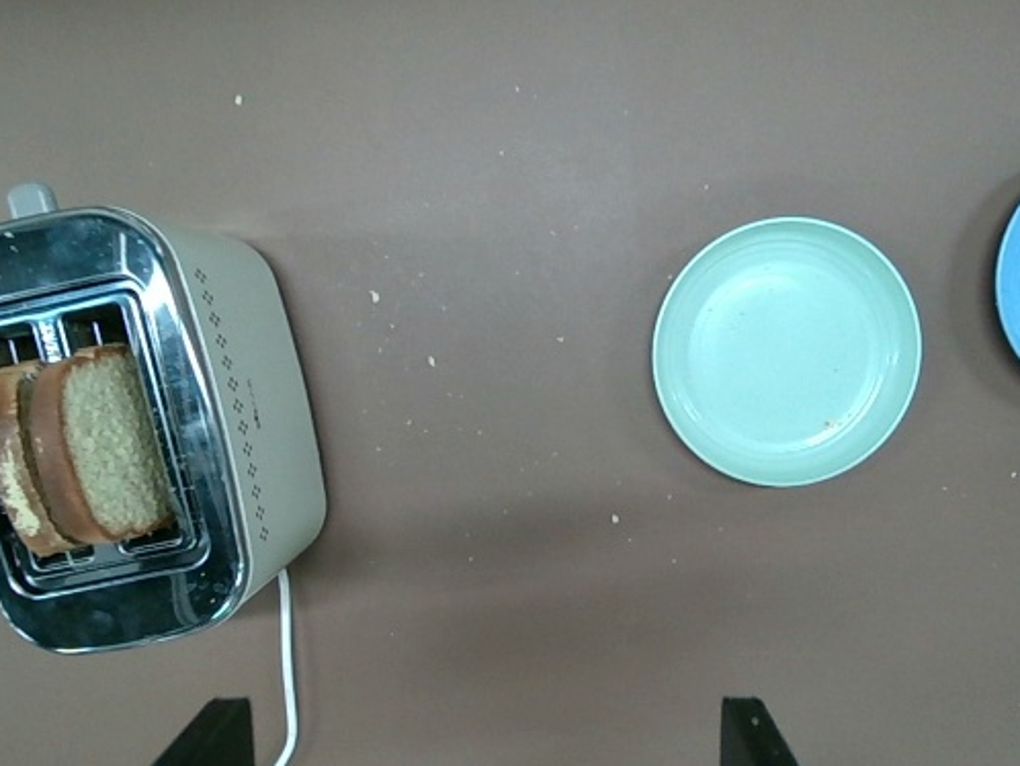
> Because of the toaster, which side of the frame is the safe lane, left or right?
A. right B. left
A
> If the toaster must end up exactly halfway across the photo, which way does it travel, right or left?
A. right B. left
A
